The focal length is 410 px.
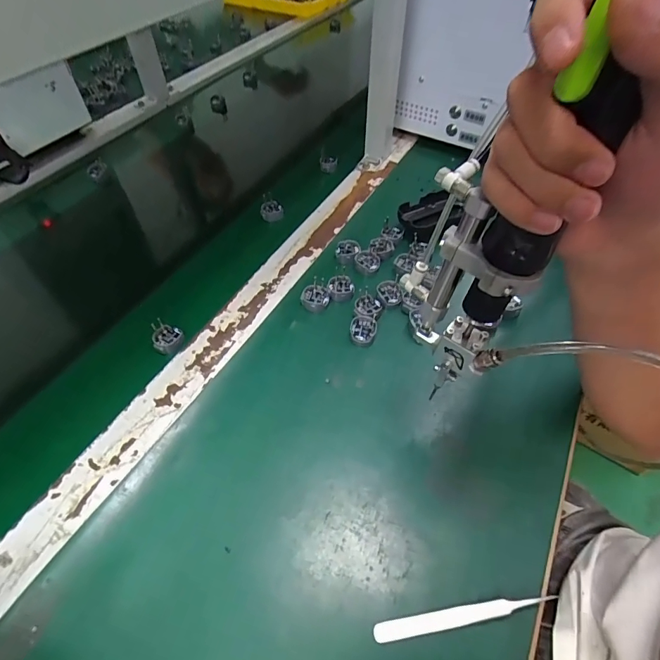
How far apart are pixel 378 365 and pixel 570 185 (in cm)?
24.3

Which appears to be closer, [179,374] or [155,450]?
[155,450]

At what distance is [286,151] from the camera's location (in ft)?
3.12

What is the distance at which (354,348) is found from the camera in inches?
15.65

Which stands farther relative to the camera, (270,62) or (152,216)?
(270,62)

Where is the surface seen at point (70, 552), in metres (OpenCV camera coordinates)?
(-0.177, 0.151, 0.279)

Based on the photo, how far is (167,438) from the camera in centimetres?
33.2

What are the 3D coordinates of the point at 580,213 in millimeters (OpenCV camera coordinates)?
(101, -47, 167)

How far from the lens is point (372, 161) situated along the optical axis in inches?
23.76

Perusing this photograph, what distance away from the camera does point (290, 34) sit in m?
1.04

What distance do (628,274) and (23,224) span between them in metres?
0.76

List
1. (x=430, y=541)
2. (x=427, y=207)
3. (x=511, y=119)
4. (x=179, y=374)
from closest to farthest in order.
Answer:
(x=511, y=119)
(x=430, y=541)
(x=179, y=374)
(x=427, y=207)

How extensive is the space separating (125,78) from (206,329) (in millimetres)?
696

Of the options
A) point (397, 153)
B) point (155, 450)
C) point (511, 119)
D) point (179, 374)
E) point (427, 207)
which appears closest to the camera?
point (511, 119)

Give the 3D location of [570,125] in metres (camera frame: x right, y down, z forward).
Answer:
(0.087, -0.074, 0.149)

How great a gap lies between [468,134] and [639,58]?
20.34 inches

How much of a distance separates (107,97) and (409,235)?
643 mm

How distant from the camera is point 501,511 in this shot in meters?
0.31

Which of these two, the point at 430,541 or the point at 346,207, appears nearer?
the point at 430,541

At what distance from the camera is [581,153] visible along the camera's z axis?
0.496 feet

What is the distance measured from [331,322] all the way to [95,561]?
0.884 ft

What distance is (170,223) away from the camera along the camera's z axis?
0.91m

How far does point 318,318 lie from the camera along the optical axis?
0.42 meters
